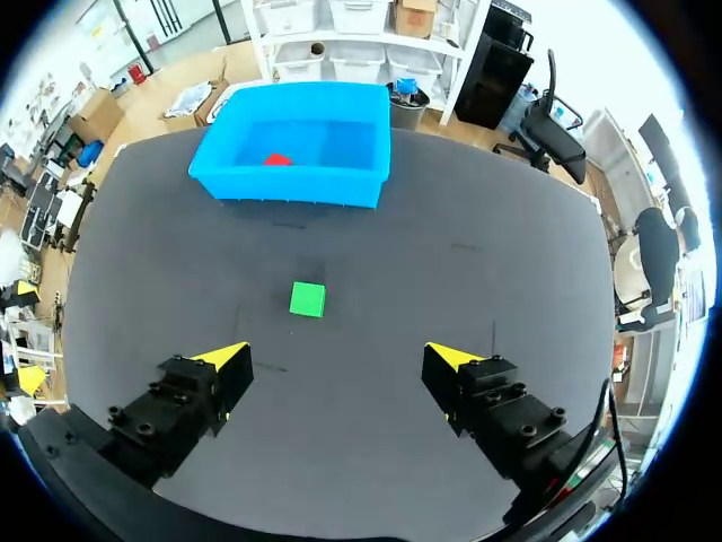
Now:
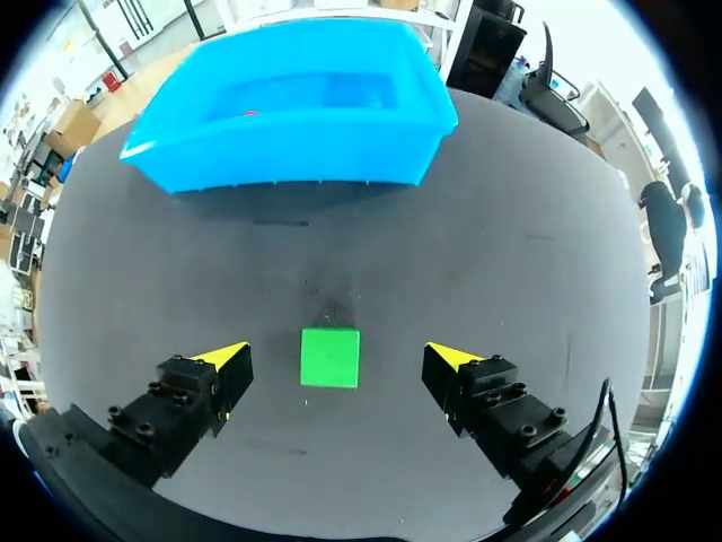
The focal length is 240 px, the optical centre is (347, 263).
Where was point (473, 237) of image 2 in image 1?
[407, 243]
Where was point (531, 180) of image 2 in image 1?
[470, 205]
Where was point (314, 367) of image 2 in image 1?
[297, 301]
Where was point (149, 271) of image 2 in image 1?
[198, 247]
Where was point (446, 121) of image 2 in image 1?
[383, 174]
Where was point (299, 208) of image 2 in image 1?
[300, 218]
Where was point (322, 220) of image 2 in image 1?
[313, 226]
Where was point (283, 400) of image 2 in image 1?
[277, 329]
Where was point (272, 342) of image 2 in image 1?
[276, 293]
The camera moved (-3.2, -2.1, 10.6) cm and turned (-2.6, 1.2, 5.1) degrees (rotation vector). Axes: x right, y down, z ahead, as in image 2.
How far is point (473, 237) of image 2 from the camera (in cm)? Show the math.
Same point in image 1: (407, 243)
Lens distortion: too large to triangulate
Depth ≈ 15.3 cm
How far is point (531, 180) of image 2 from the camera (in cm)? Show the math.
Same point in image 1: (470, 205)
Lens distortion: too large to triangulate
Depth ≈ 16.8 cm
